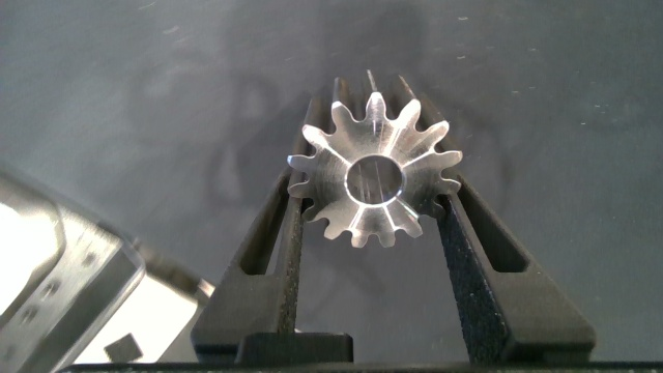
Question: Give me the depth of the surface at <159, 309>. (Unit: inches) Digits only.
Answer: 11.0

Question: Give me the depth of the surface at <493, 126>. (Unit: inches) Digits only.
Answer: 6.2

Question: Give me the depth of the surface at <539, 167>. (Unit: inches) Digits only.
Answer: 6.7

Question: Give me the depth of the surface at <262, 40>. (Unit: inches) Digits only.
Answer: 5.5

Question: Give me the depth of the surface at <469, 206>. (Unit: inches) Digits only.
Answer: 3.7

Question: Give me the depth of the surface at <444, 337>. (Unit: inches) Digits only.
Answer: 9.6

